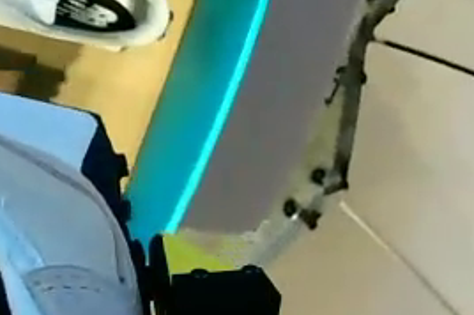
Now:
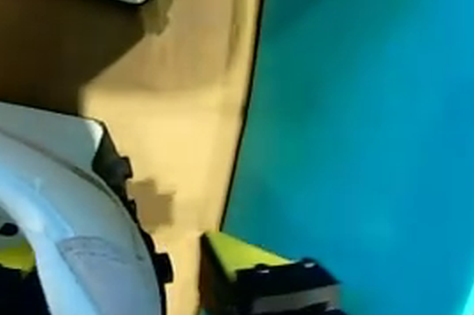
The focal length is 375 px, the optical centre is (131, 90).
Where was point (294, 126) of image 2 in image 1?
[169, 112]
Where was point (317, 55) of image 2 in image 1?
[182, 89]
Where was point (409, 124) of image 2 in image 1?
[189, 130]
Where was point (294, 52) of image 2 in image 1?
[178, 82]
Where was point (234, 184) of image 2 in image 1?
[150, 126]
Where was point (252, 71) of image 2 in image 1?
[167, 79]
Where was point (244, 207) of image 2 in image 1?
[151, 138]
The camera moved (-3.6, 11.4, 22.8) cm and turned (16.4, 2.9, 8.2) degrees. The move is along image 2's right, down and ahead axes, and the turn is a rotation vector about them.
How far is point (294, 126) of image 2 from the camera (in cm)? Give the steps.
Same point in image 1: (169, 112)
Lens distortion: too large to triangulate
Estimated depth: about 14.5 cm
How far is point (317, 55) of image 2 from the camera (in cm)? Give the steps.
Same point in image 1: (182, 89)
Lens distortion: too large to triangulate
Estimated depth: about 13.9 cm
